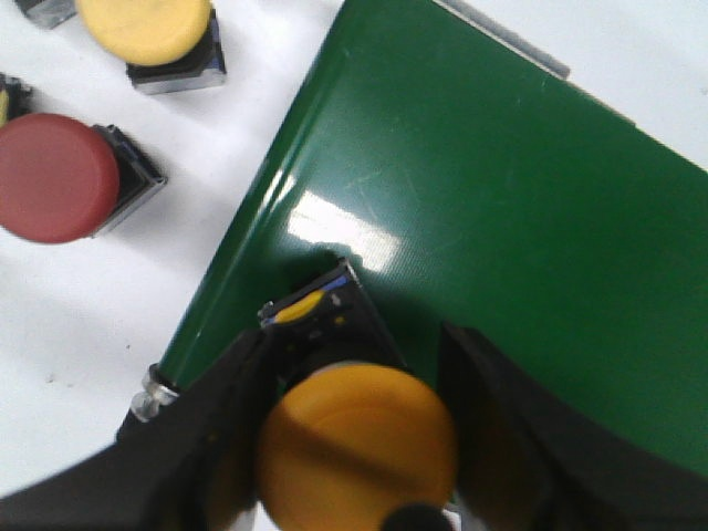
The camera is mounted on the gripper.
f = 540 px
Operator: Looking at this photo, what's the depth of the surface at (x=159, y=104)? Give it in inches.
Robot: The surface at (x=159, y=104) is at a depth of 9 inches.
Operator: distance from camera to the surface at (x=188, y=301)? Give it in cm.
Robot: The camera is separated from the surface at (x=188, y=301) by 24 centimetres.
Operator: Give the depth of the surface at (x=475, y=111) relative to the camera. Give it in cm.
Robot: In this image, the depth of the surface at (x=475, y=111) is roughly 18 centimetres.
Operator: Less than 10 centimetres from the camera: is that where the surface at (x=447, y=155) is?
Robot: Nope
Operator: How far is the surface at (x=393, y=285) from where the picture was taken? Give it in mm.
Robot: The camera is separated from the surface at (x=393, y=285) by 186 millimetres.
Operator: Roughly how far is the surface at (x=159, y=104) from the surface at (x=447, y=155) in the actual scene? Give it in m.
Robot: Going straight from the surface at (x=159, y=104) to the surface at (x=447, y=155) covers 0.13 metres.
